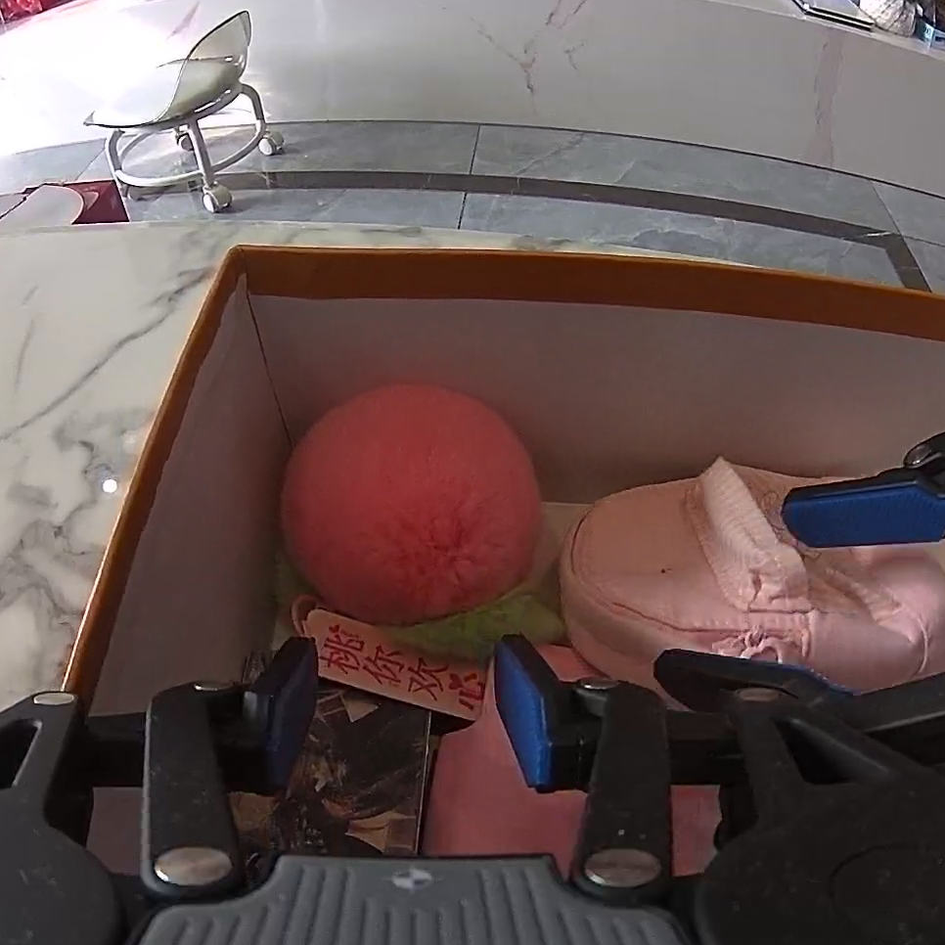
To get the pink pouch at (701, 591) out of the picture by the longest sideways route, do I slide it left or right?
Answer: left
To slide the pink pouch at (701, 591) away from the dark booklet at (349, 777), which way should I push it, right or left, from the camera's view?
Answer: right
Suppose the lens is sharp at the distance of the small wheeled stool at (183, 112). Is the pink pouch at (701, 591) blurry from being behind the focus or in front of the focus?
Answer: in front of the focus
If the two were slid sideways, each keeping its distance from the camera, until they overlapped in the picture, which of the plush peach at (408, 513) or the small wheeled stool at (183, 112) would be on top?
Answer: the plush peach
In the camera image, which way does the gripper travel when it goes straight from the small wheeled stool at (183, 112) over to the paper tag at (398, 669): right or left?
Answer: right
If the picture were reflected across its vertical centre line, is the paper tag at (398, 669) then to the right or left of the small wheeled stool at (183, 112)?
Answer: left
